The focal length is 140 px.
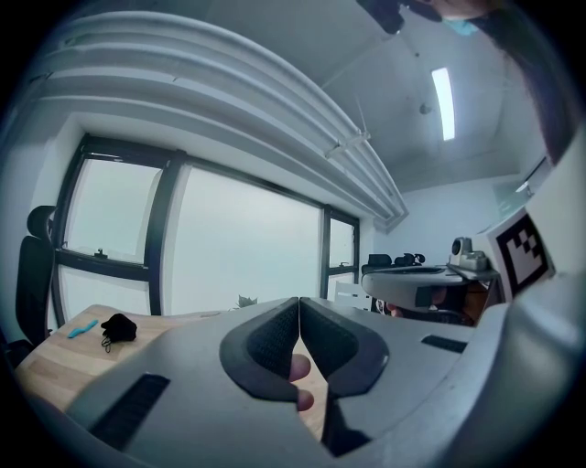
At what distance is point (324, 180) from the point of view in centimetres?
142.0

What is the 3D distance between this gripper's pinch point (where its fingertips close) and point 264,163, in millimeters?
1094

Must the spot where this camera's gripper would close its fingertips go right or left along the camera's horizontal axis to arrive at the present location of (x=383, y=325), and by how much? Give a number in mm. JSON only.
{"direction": "right", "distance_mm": 35}

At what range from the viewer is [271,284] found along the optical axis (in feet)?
4.26

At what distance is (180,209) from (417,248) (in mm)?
3669

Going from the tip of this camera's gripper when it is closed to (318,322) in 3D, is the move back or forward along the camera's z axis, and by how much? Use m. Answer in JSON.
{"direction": "back", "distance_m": 0.028}

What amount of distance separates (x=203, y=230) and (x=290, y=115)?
1.05 meters

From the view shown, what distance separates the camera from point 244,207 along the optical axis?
1198 mm

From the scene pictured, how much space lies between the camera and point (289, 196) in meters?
1.48

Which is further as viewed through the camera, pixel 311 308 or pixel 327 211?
pixel 327 211

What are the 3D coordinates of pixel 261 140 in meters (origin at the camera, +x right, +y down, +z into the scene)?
(-0.265, -0.715, 0.944)

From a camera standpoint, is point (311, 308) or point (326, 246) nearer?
point (311, 308)

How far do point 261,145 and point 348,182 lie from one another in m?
1.15

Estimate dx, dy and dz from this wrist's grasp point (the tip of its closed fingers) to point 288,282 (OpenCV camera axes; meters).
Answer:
(-0.078, 0.500, 1.319)

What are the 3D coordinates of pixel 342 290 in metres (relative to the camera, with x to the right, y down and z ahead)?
(0.476, 0.589, 1.281)

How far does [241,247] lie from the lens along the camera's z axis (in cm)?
115.0

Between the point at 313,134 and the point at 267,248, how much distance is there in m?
1.06

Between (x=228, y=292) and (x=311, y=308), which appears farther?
(x=228, y=292)

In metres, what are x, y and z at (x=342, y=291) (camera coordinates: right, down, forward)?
(0.475, 0.598, 1.279)

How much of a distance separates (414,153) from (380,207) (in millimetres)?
1553

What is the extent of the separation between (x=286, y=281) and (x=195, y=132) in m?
1.49

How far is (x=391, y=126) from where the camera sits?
1.74m

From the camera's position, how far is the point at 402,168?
258.8 centimetres

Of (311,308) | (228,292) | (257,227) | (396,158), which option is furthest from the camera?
(396,158)

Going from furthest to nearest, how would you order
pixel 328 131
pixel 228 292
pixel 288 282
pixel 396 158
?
pixel 396 158, pixel 288 282, pixel 228 292, pixel 328 131

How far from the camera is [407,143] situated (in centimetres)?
196.5

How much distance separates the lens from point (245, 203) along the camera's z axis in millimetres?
1204
